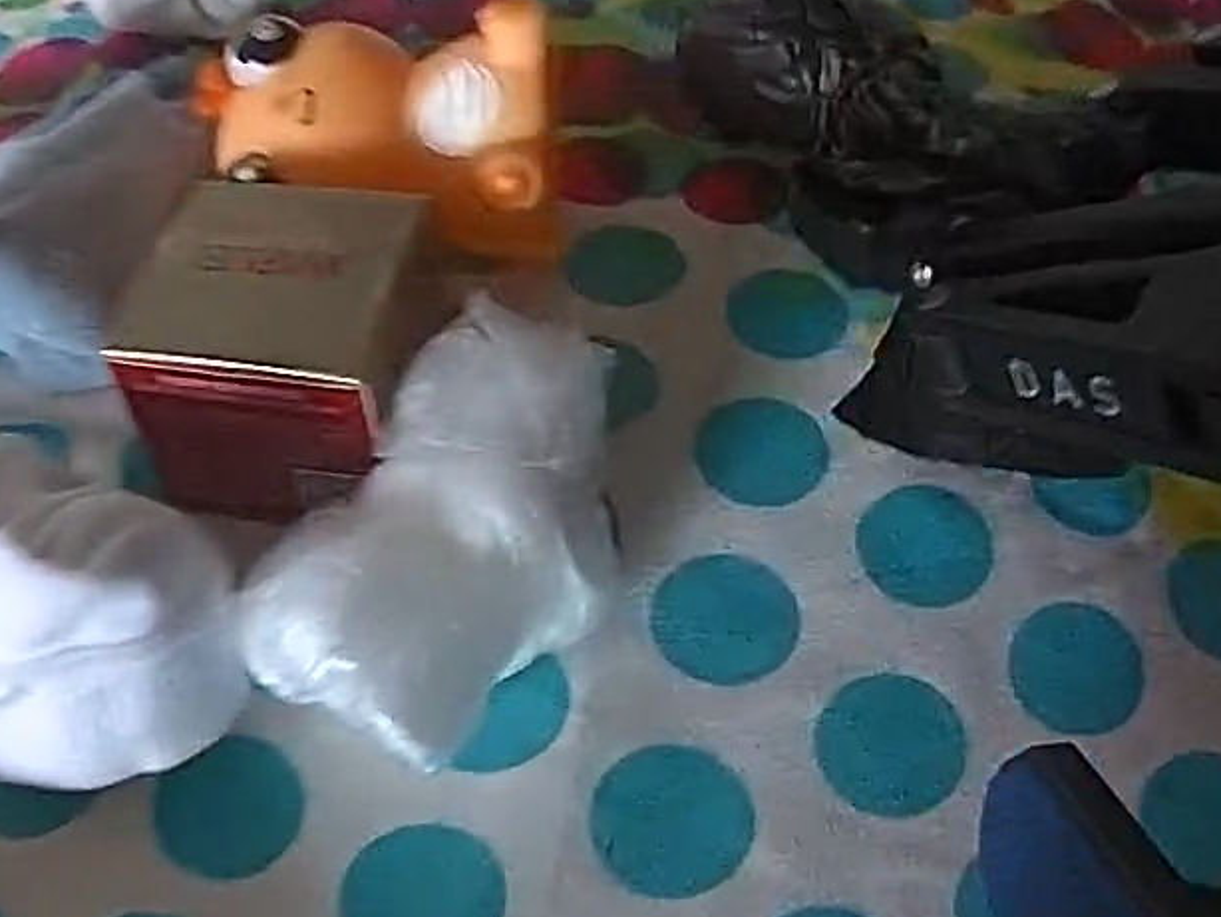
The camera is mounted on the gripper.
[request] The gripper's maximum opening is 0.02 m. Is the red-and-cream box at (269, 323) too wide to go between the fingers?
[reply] Yep
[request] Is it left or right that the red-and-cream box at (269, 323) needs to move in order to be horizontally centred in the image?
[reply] right
